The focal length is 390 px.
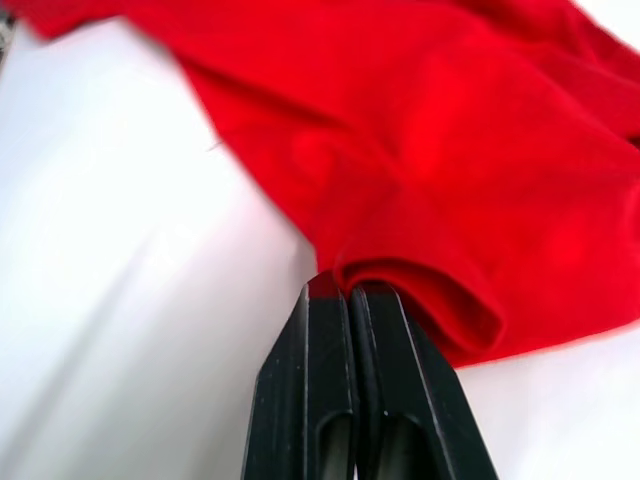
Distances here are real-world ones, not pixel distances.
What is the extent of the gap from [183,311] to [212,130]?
0.278 feet

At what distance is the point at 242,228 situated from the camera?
15.1cm

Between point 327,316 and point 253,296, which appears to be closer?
point 327,316

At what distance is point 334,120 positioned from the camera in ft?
0.54

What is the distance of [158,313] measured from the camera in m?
0.13

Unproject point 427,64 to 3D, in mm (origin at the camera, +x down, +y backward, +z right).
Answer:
(-79, -174, 48)

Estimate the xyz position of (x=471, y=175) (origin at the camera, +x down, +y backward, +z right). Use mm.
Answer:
(-24, -146, 56)

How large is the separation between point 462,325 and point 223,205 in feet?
0.33

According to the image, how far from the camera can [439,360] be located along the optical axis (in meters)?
0.07

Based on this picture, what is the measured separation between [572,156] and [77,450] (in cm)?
18.9

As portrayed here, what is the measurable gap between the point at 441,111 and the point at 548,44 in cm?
8.6

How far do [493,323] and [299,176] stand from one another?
8.6 cm

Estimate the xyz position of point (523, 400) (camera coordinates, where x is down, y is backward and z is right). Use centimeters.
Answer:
(4.5, -11.1, 5.8)

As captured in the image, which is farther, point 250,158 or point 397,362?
point 250,158

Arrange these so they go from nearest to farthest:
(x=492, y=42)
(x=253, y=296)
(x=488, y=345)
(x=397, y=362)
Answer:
(x=397, y=362), (x=488, y=345), (x=253, y=296), (x=492, y=42)

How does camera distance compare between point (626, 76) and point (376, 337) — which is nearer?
point (376, 337)

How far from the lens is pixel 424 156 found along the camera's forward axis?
0.498 ft

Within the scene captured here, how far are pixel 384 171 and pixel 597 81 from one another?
11.2cm

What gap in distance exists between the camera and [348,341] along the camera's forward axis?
2.57 inches

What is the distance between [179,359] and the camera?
4.96 inches

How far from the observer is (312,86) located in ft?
0.58

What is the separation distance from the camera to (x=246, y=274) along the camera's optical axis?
0.14m

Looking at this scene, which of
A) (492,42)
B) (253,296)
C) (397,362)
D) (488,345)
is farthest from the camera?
(492,42)
